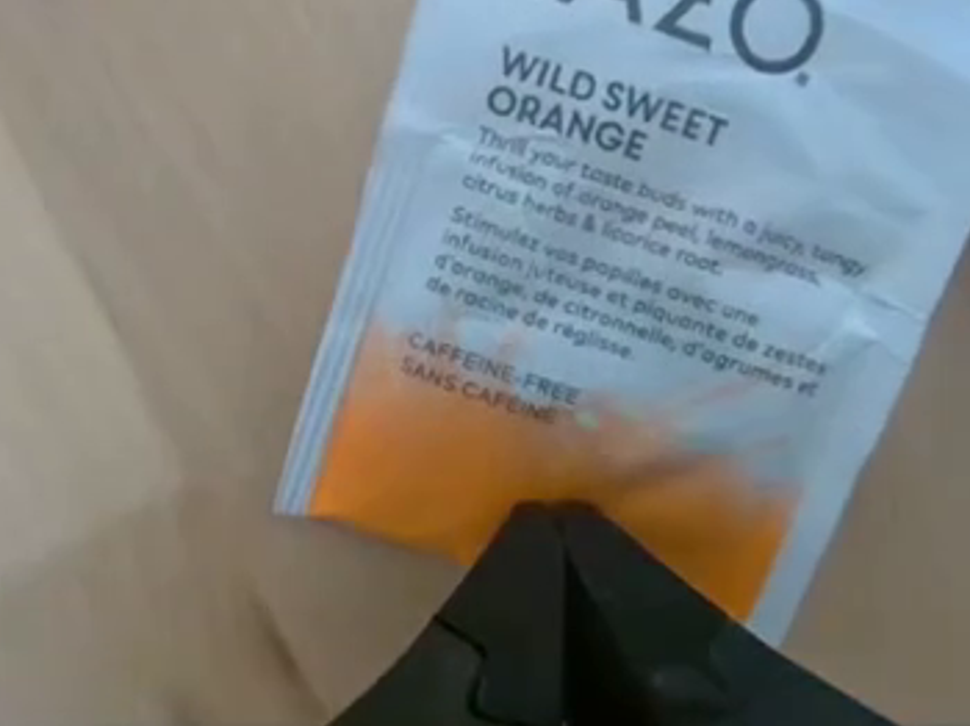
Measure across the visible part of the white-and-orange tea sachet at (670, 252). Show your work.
Actual size ≈ 6.4 cm
Opposite edges: (372, 166), (923, 326)
Size in the image = √((923 − 372)² + (326 − 166)²) = 574 px
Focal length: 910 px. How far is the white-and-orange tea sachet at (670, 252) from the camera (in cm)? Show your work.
Depth = focal length × actual size ÷ size in the image = 910 × 6.4 ÷ 574 = 10.1 cm
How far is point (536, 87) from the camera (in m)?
0.097
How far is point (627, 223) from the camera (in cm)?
9.8
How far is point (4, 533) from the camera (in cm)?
11.1
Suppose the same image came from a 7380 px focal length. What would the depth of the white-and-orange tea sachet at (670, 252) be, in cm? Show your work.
Depth = focal length × actual size ÷ size in the image = 7380 × 6.4 ÷ 574 = 82.3 cm
